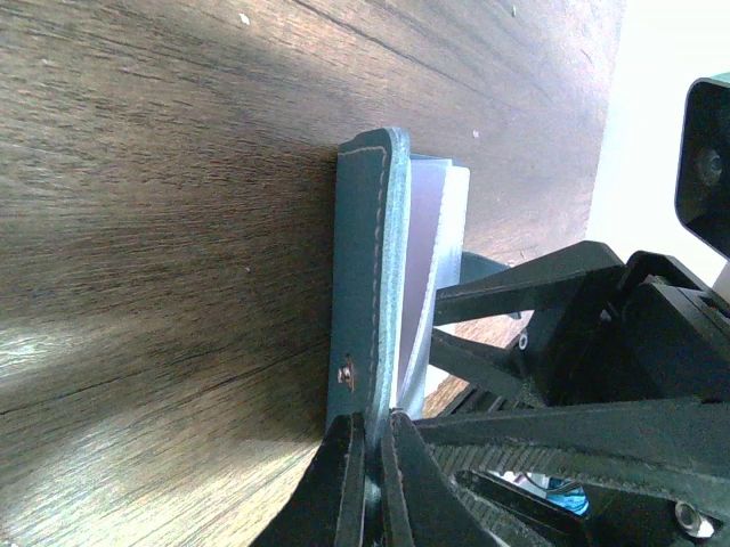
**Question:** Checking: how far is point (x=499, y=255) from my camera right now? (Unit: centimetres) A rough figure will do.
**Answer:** Around 30 cm.

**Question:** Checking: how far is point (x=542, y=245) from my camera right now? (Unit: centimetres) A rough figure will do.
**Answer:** Around 41 cm.

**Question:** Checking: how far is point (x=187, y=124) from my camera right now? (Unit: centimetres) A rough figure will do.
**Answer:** Around 9 cm.

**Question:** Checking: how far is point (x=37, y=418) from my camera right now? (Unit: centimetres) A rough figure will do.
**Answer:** Around 8 cm.

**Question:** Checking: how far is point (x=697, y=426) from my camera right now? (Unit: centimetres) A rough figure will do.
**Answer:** Around 9 cm.

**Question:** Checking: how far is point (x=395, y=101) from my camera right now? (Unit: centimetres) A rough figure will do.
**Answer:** Around 16 cm.

